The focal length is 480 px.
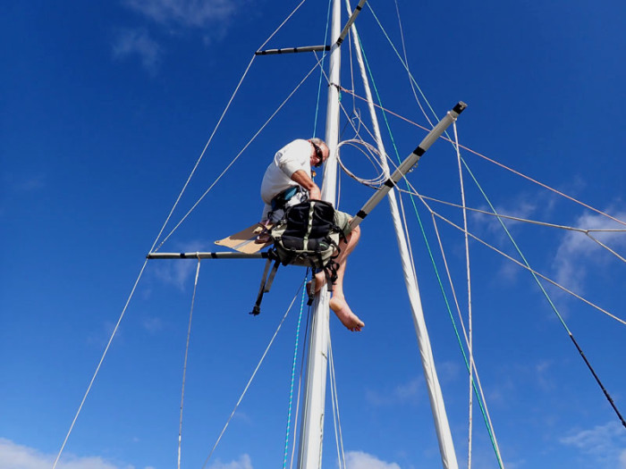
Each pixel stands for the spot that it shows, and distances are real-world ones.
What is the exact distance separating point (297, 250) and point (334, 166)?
5.95 feet

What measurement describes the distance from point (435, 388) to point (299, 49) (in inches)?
303

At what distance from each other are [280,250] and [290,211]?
0.36 metres

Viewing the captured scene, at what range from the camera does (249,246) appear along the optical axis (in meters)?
5.16

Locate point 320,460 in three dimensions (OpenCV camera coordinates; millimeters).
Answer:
(60, 1779, 3764)

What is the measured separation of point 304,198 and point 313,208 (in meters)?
0.80

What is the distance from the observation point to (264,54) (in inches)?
401

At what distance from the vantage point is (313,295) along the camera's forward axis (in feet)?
14.6

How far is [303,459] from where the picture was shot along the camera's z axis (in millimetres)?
3713

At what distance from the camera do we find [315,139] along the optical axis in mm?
5301

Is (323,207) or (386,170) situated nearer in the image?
(323,207)

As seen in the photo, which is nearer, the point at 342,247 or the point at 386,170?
the point at 342,247

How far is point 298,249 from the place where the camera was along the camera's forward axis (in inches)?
162

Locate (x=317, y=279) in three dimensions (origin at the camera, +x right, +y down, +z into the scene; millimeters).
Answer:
(45, 413, 4422)

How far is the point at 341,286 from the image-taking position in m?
4.86

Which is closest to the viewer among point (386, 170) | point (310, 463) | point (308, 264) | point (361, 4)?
point (310, 463)

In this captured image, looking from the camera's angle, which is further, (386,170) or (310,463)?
(386,170)

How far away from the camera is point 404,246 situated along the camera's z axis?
5.30m

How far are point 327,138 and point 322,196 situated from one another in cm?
99

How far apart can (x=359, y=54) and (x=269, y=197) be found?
3641mm

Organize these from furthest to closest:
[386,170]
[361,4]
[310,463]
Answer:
[361,4] > [386,170] > [310,463]

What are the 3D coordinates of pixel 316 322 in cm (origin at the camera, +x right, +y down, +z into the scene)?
(3, 81, 442)

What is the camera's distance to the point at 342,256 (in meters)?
4.86
